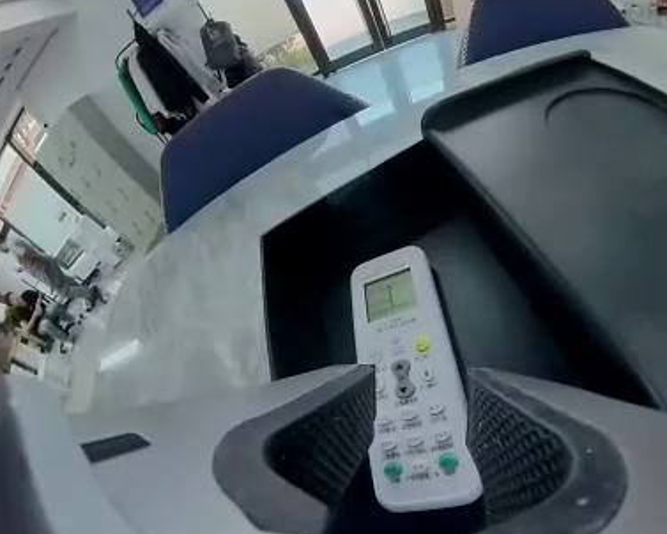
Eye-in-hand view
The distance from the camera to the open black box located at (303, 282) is 0.19m.
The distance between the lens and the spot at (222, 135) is 0.41m.
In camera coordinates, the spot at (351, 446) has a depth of 0.10m.
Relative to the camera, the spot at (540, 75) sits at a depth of 0.10m.
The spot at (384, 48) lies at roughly 2.76m from the camera.
